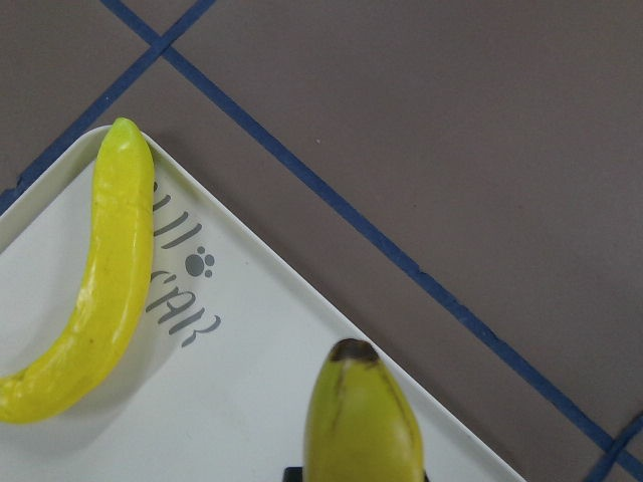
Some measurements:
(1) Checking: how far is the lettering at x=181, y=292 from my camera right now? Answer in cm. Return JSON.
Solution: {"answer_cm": 30.2}
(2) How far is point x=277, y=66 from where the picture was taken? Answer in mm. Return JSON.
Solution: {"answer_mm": 325}
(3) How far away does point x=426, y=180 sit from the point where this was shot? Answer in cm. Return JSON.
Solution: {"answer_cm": 31.6}
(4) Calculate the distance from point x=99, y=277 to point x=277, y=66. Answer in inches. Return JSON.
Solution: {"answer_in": 7.1}
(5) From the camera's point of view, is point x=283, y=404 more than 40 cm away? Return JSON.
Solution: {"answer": false}
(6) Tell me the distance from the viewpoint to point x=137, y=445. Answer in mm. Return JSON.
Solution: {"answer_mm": 289}
